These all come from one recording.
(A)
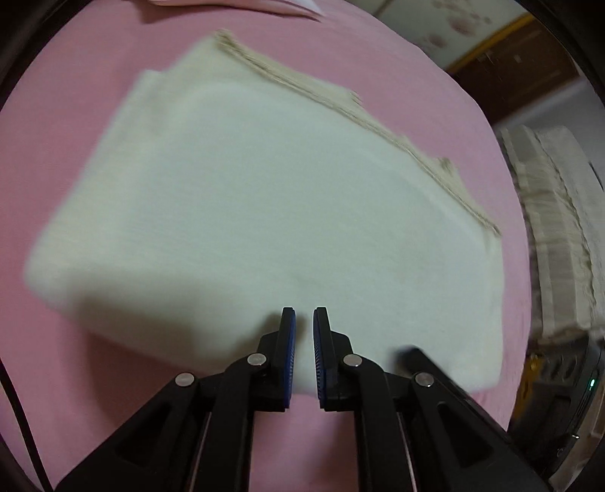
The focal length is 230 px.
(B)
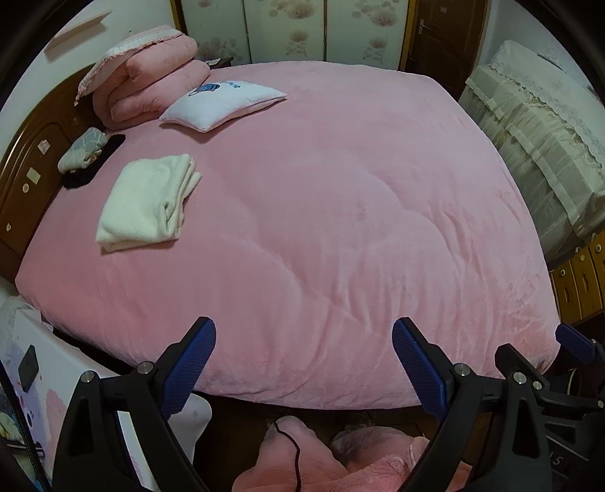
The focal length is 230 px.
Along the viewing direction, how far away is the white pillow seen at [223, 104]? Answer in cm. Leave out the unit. 67.8
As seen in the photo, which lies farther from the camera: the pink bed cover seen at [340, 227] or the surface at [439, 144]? surface at [439, 144]
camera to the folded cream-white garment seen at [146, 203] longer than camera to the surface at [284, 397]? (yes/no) Yes
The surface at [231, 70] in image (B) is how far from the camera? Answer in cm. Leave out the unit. 114.3
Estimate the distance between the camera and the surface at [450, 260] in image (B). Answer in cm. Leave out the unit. 45.3
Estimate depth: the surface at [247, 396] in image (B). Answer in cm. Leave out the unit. 38.0
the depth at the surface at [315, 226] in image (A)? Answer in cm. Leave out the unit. 14.6
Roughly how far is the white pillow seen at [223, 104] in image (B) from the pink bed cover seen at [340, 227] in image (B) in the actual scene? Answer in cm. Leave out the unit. 63.3
